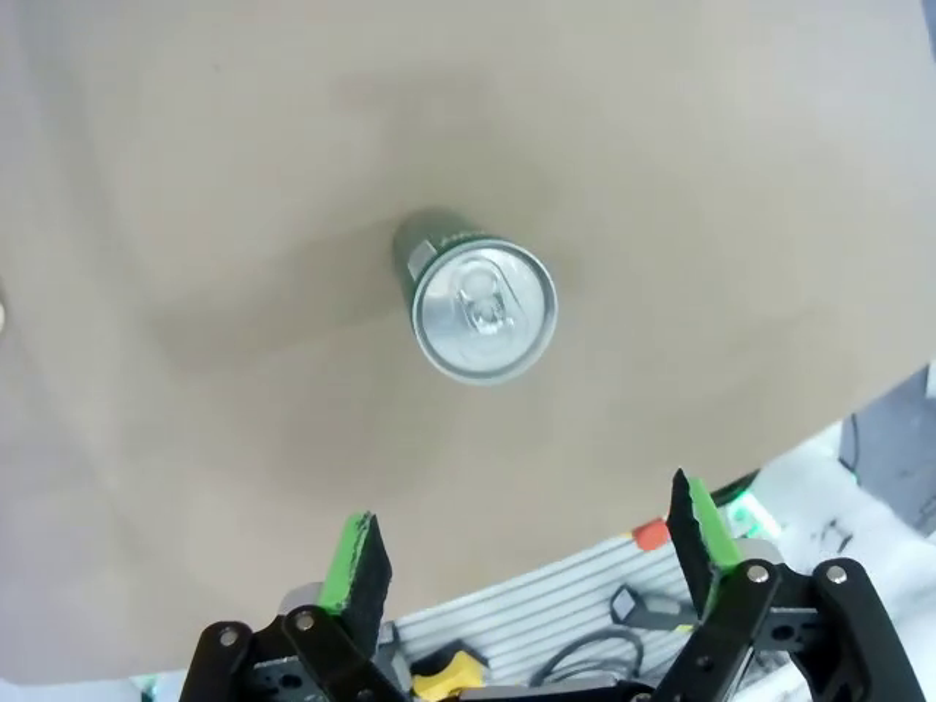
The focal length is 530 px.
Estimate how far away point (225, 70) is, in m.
0.233
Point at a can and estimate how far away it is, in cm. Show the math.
Pixel: (478, 293)
Edge pixels: (433, 362), (498, 238)
Span in the image = √((498 − 433)² + (362 − 238)²) = 140 px
Physical span ≈ 4.9 cm
Depth = focal length × physical span ÷ span in the image = 530 × 4.9 ÷ 140 = 18.6 cm
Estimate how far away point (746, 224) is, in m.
0.333
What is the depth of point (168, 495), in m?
0.321
